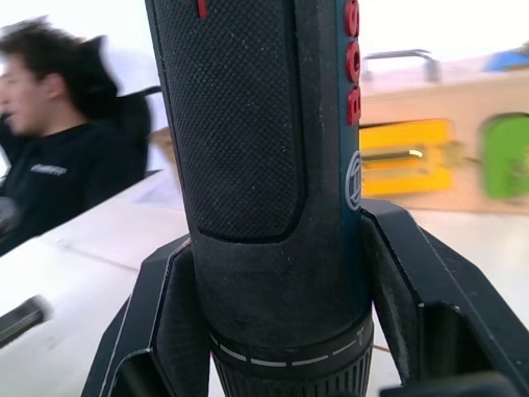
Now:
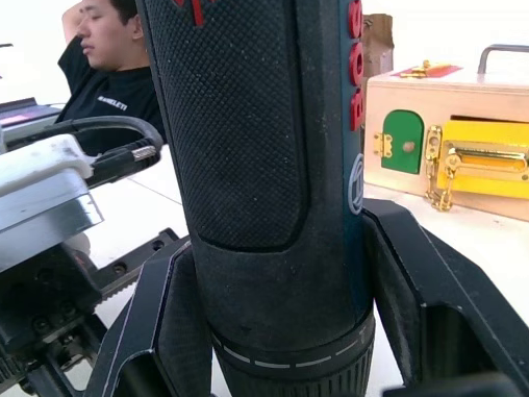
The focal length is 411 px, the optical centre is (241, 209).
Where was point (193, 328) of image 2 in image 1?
on the gripper
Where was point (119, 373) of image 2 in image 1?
on the gripper
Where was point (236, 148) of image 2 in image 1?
on the gripper
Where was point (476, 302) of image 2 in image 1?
on the gripper
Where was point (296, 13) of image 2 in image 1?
on the gripper
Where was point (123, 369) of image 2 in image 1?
on the gripper
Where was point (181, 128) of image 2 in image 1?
on the gripper
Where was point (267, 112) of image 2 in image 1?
on the gripper
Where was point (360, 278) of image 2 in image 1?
on the gripper
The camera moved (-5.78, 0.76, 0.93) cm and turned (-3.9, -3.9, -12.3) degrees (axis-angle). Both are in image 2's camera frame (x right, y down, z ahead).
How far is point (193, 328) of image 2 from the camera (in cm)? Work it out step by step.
Same point in image 1: it moves with the camera, so can't triangulate
Depth ≈ 8.0 cm
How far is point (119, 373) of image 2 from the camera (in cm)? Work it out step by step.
Same point in image 1: it moves with the camera, so can't triangulate
Depth ≈ 6.1 cm
